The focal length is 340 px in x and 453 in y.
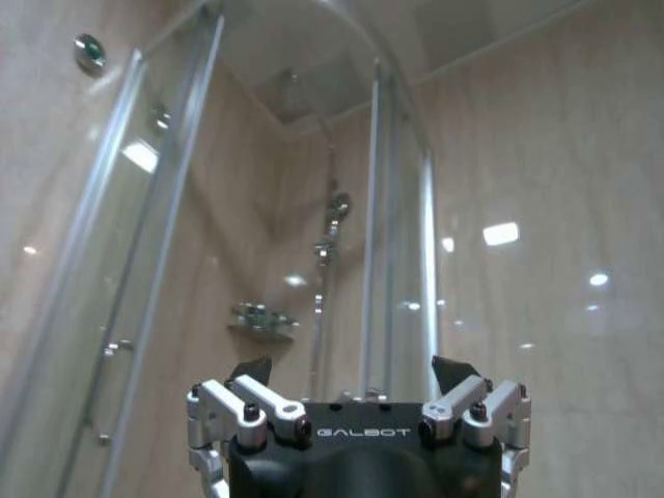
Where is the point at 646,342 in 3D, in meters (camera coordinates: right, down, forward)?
(0.872, 0.192, 0.933)

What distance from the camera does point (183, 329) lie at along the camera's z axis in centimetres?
134.5

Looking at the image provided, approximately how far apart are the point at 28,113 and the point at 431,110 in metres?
1.495

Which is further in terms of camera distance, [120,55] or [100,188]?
[120,55]

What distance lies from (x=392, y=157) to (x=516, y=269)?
52.0 centimetres

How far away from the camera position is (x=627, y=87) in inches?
45.65

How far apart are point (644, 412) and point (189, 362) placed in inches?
58.17

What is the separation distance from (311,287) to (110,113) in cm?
94.6

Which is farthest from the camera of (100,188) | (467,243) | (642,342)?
(467,243)

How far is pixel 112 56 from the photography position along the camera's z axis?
4.142 ft

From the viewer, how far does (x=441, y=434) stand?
12.7cm

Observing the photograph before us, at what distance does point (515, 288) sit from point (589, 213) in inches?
11.65

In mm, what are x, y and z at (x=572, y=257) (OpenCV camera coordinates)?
(774, 15, 1089)

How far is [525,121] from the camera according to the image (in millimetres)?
1313

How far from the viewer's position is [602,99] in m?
1.191

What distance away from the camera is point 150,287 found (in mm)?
821

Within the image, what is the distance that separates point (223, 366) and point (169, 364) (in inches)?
9.93

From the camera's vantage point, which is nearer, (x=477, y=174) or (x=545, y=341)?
(x=545, y=341)

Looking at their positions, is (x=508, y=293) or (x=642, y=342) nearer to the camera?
(x=642, y=342)

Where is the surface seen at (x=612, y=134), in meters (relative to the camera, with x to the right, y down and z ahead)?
(0.945, -0.297, 1.138)

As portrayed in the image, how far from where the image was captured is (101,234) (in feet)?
3.558

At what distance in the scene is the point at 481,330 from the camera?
116.2 centimetres

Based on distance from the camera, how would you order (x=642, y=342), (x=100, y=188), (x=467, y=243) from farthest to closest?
(x=467, y=243) > (x=100, y=188) > (x=642, y=342)
